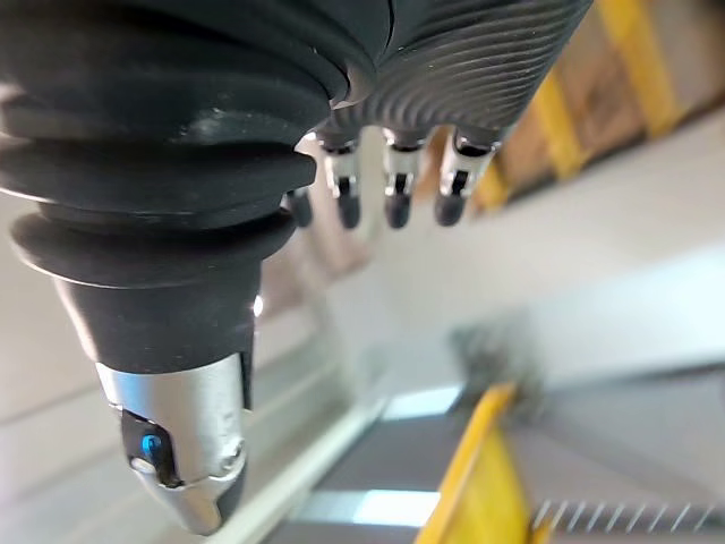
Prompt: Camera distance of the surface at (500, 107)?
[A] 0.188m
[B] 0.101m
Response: B

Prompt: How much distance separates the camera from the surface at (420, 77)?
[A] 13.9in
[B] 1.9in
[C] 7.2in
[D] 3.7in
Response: D

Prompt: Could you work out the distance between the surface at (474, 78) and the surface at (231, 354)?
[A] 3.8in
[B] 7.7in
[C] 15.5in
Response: A

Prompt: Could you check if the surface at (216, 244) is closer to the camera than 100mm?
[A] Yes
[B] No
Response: A

